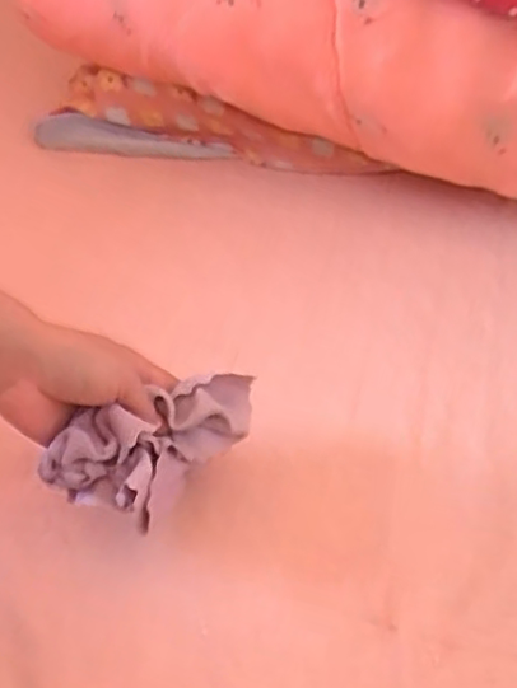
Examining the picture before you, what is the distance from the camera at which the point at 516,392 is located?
23.33 inches

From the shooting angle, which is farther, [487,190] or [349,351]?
[487,190]

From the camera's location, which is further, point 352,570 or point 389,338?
point 389,338

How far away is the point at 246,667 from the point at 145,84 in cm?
51.2

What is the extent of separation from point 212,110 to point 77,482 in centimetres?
40.4

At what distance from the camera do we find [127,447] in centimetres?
46.0

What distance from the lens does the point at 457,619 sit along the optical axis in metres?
0.487

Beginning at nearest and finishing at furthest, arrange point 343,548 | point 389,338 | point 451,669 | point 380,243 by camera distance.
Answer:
point 451,669
point 343,548
point 389,338
point 380,243

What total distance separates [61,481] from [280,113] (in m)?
0.362

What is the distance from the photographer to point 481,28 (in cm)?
54.9

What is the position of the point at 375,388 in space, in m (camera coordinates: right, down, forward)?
(0.090, 0.034, 0.592)

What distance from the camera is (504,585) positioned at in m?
0.502

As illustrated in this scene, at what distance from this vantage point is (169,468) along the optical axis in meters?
0.477

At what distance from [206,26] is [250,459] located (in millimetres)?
346

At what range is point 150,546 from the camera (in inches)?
20.13

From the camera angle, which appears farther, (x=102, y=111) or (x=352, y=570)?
(x=102, y=111)

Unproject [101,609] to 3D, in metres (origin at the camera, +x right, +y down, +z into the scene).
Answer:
(-0.099, 0.167, 0.491)

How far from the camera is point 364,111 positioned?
612 millimetres

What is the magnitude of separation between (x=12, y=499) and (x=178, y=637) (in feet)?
0.493

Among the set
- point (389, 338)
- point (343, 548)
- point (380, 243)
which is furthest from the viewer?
point (380, 243)

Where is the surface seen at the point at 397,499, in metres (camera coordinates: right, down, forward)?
(0.097, 0.108, 0.541)

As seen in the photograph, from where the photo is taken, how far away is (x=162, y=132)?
0.756 meters

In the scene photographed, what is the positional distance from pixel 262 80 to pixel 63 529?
382mm
